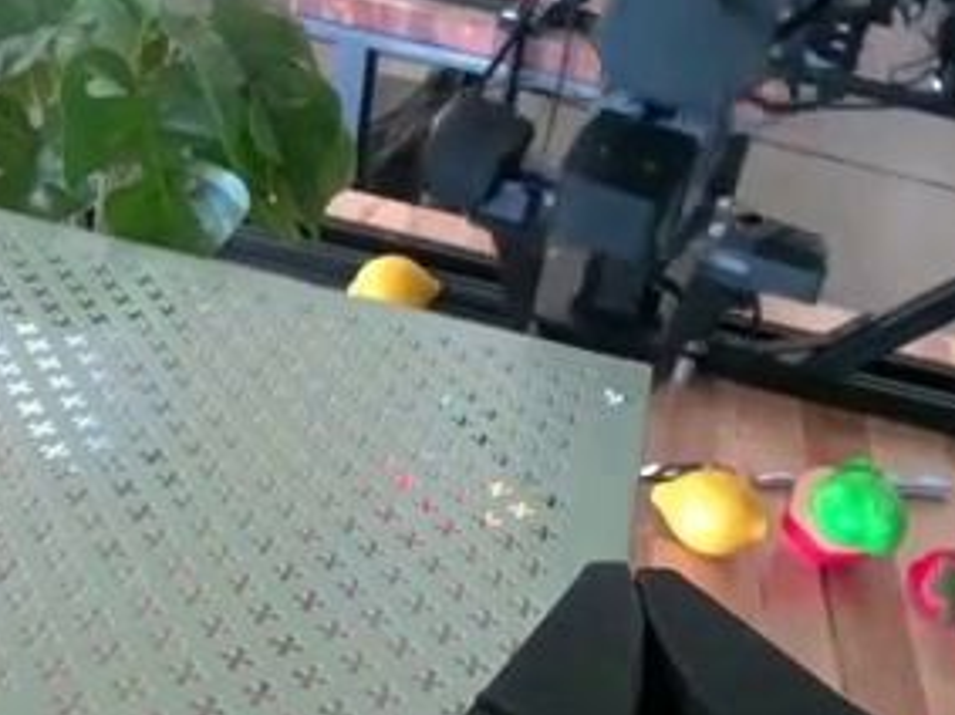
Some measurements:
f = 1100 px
For a two-finger grasp, how wide is the yellow fruit located at (710, 507)? Approx. 46 mm.
